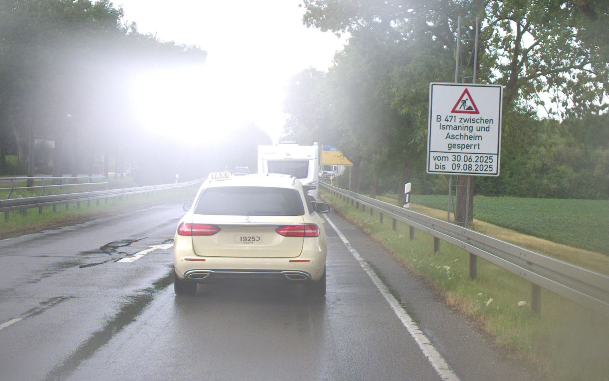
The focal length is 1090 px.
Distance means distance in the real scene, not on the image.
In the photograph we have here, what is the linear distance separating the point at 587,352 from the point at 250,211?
4464 mm

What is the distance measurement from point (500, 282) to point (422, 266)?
2.10 metres

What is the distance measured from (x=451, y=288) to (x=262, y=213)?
9.55 ft

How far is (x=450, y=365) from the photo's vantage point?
28.4 feet

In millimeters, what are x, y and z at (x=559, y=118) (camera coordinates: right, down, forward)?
(8052, -2109, 34083)

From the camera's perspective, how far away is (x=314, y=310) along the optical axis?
12.2 metres

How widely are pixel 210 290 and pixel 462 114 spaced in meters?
18.8

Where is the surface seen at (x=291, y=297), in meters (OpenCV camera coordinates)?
(-0.12, 1.24, 12.14)

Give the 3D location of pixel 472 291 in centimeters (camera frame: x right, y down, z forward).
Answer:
(204, 125, 1305)

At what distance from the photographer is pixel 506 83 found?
34487mm

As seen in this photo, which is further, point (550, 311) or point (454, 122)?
point (454, 122)

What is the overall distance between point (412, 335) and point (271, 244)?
248cm

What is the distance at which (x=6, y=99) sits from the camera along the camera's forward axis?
6235cm

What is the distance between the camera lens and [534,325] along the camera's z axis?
408 inches

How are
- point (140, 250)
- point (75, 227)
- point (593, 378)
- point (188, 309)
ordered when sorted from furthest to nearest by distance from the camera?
1. point (75, 227)
2. point (140, 250)
3. point (188, 309)
4. point (593, 378)

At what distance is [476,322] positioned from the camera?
11156mm

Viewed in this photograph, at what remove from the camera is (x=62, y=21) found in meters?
61.5

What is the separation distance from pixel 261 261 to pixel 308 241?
0.57 metres

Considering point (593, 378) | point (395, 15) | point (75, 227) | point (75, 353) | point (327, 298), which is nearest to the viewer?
point (593, 378)

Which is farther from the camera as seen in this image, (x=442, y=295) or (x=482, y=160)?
(x=482, y=160)

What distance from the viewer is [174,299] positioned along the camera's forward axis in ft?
39.3

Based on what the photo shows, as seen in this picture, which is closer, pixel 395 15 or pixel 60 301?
pixel 60 301

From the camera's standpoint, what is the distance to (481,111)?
2980cm
